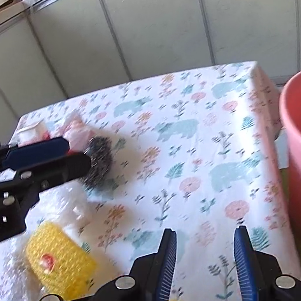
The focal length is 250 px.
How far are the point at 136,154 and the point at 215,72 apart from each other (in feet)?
0.634

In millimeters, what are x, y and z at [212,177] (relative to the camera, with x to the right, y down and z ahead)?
(65, 29, 264)

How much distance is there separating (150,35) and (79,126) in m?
0.835

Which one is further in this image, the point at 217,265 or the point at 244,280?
the point at 217,265

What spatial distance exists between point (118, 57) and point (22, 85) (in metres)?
0.454

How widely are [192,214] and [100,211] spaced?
0.110 metres

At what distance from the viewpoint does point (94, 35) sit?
1049 mm

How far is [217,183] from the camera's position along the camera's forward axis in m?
0.256

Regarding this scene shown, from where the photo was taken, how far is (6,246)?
0.297m

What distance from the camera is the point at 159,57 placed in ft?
3.582

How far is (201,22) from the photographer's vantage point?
0.943 m

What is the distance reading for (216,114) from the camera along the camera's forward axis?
33.6 cm

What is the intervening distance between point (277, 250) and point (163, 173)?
15.7cm

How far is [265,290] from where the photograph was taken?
0.218 feet

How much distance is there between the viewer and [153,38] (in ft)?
3.368

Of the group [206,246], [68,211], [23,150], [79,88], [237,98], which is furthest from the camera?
[79,88]

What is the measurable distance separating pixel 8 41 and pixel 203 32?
839mm

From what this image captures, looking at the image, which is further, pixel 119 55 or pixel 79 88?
pixel 79 88

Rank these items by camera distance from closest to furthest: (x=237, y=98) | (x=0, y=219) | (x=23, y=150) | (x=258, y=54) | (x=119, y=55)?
(x=0, y=219), (x=23, y=150), (x=237, y=98), (x=258, y=54), (x=119, y=55)

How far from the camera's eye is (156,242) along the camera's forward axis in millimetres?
231

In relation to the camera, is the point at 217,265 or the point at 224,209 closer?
the point at 217,265

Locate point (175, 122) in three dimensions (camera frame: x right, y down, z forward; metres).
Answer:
(0.035, -0.040, 0.355)

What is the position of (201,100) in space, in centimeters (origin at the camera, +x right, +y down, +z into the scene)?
(7.4, -7.6, 37.0)
